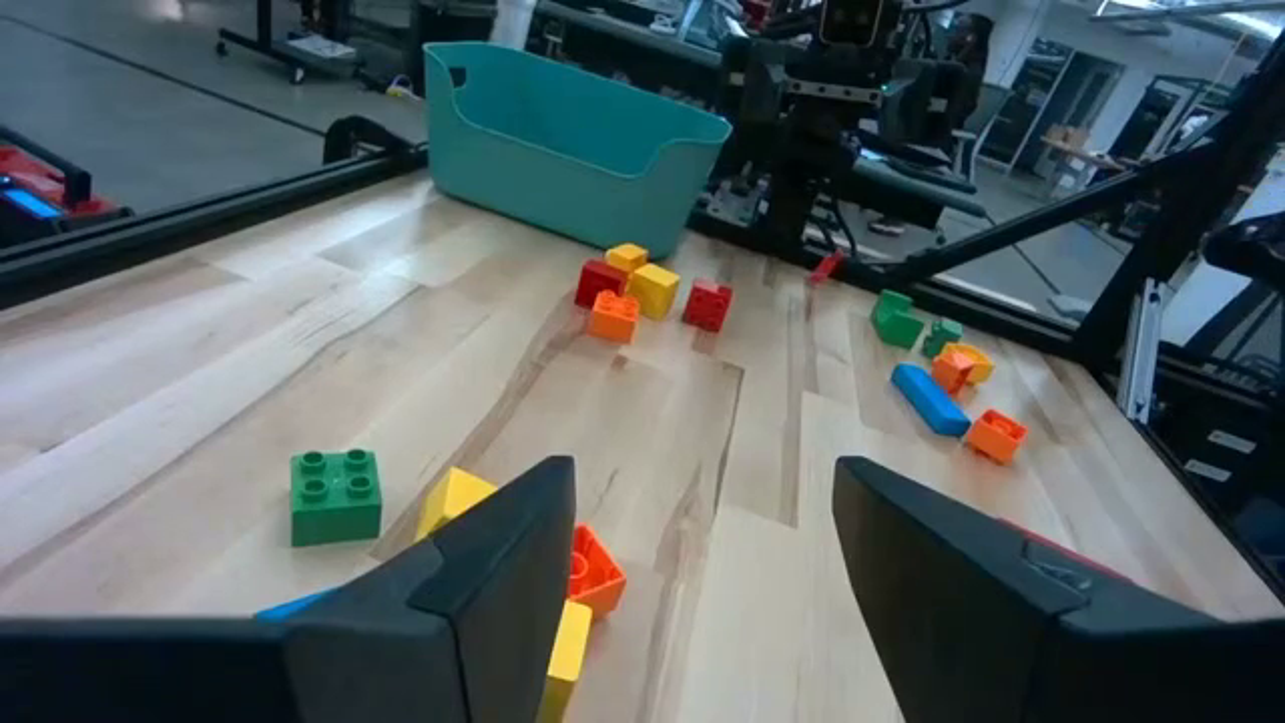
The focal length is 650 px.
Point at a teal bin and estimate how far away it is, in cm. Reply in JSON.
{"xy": [537, 149], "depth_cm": 55.2}
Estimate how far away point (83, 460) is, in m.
0.256
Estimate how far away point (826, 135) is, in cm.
64.1
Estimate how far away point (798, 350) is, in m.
0.530
